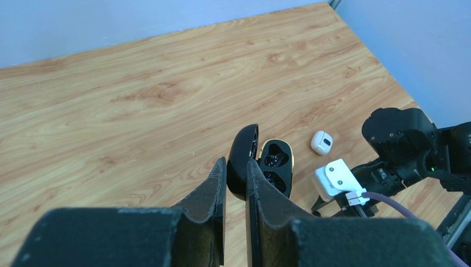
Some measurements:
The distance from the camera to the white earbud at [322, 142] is 52.7 centimetres.
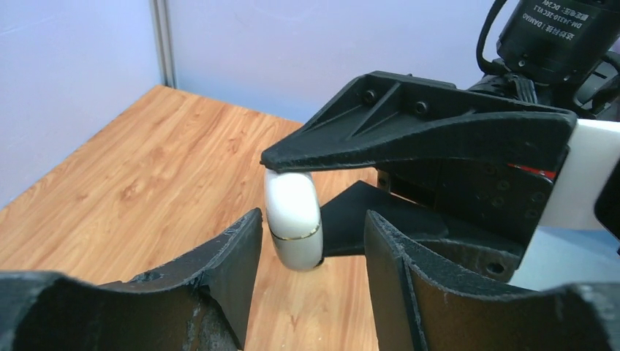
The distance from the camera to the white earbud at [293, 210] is 12.5 centimetres.
